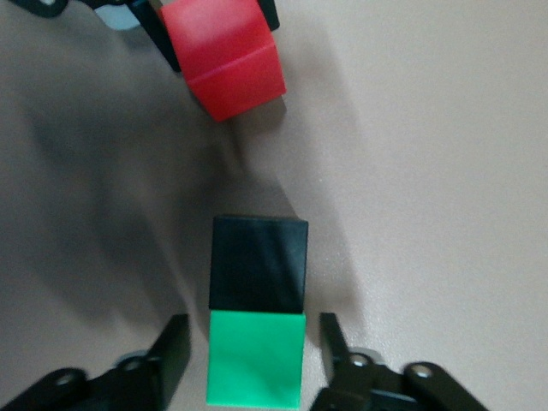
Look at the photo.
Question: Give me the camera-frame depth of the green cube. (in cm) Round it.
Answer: It's 11cm away.

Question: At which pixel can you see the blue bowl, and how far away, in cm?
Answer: I don't see the blue bowl anywhere in the frame.

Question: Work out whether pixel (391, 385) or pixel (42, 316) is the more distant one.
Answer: The more distant is pixel (42, 316).

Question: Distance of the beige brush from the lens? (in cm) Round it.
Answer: I can't see the beige brush here.

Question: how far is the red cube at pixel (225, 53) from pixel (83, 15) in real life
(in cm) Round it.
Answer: About 9cm, straight-line.

